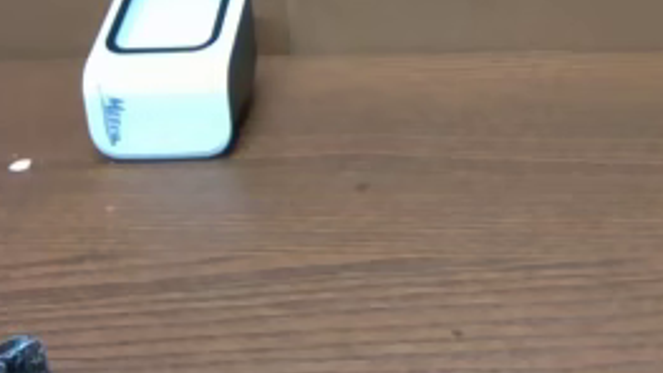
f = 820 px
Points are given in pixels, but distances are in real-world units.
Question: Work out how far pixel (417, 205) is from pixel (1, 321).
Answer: The vector from pixel (417, 205) to pixel (1, 321) has a length of 21.2 centimetres.

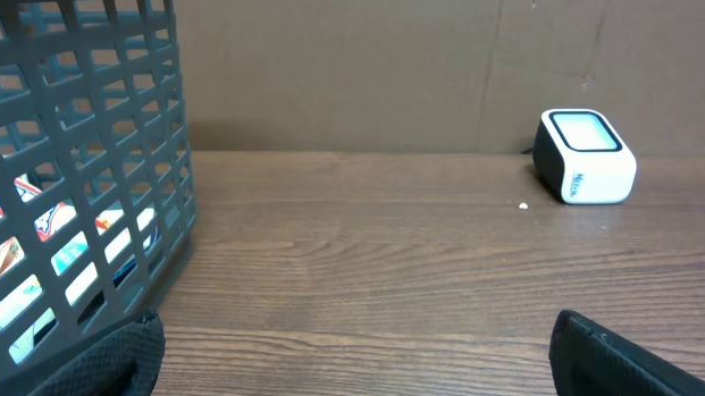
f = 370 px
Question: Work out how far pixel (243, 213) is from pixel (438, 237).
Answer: The vector from pixel (243, 213) to pixel (438, 237) has a length of 23.7 centimetres.

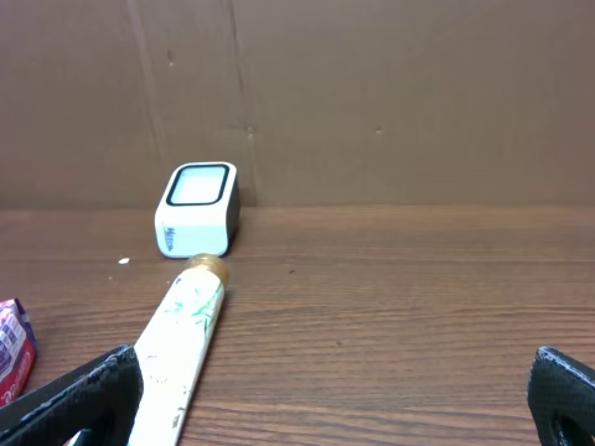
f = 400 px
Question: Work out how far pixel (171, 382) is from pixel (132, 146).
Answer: The vector from pixel (171, 382) to pixel (132, 146) has a length of 45.9 centimetres.

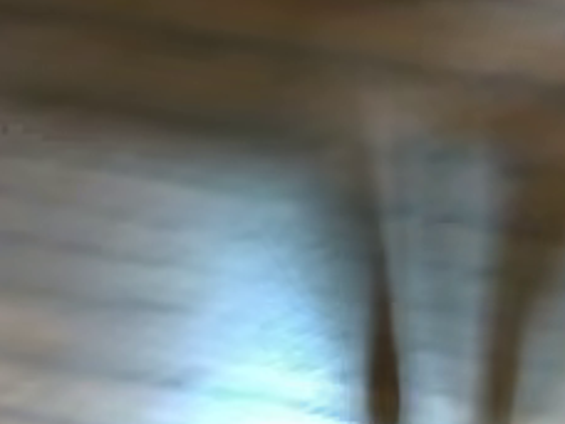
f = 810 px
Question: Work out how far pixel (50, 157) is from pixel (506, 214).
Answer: The vector from pixel (50, 157) to pixel (506, 214) has a length of 4.5 centimetres.

